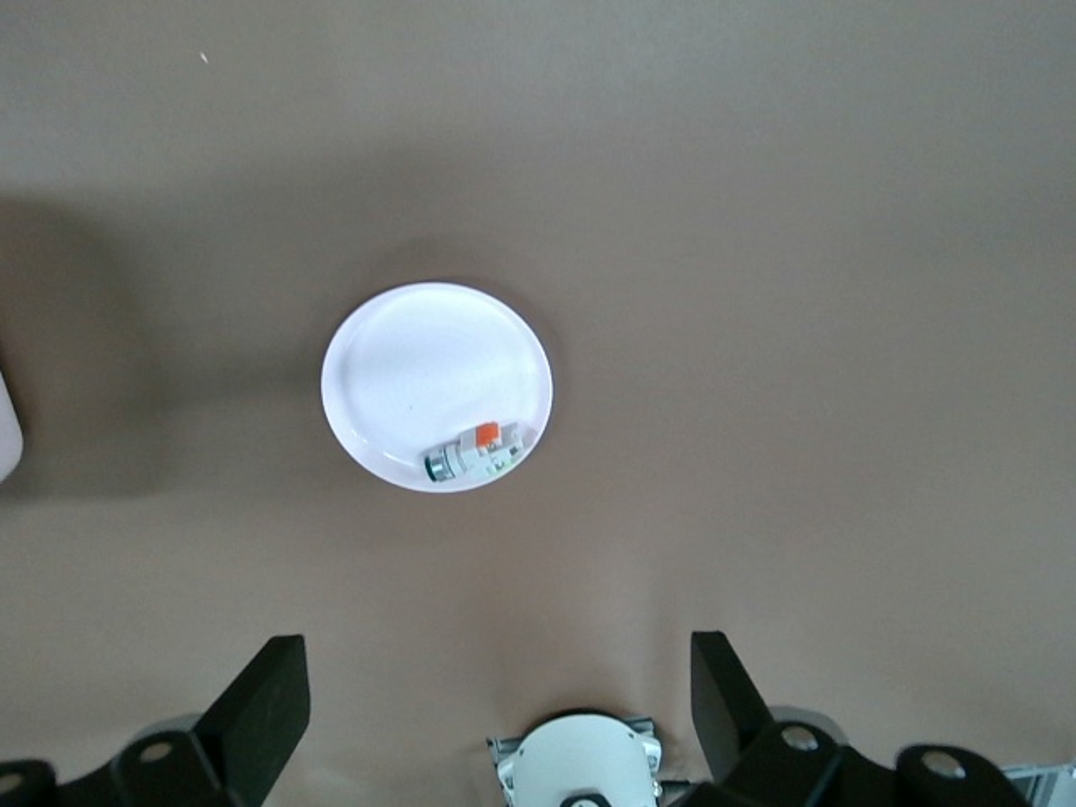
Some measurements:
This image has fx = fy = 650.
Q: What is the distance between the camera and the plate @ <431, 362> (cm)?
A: around 52.6 cm
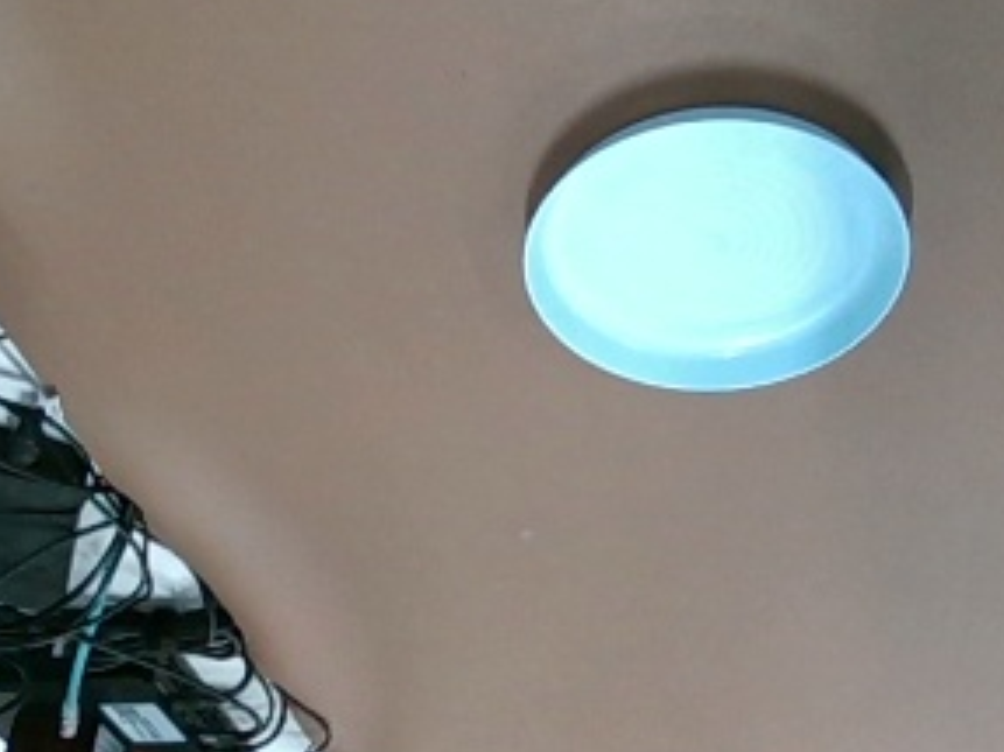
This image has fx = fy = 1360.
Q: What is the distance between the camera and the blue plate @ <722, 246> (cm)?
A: around 67.8 cm
